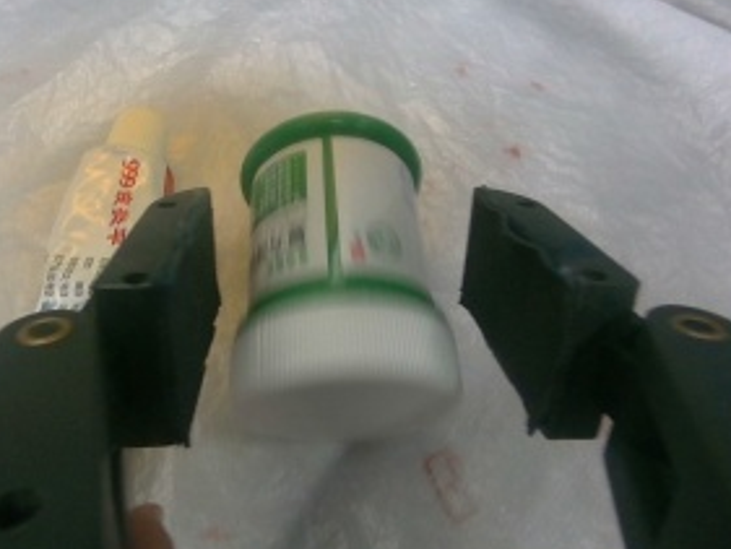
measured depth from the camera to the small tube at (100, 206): 0.12m
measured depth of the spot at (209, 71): 0.17m
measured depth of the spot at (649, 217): 0.17m
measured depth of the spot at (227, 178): 0.14m
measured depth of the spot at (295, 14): 0.19m
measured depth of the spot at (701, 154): 0.19m
